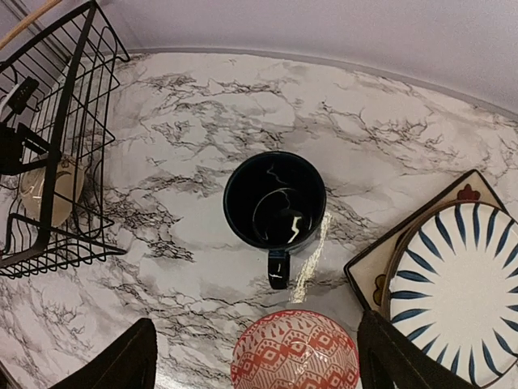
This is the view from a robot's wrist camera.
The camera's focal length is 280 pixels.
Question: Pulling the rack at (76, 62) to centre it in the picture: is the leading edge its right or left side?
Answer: right

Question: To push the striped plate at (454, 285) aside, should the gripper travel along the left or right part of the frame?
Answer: right

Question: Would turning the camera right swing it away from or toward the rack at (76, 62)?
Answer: away from

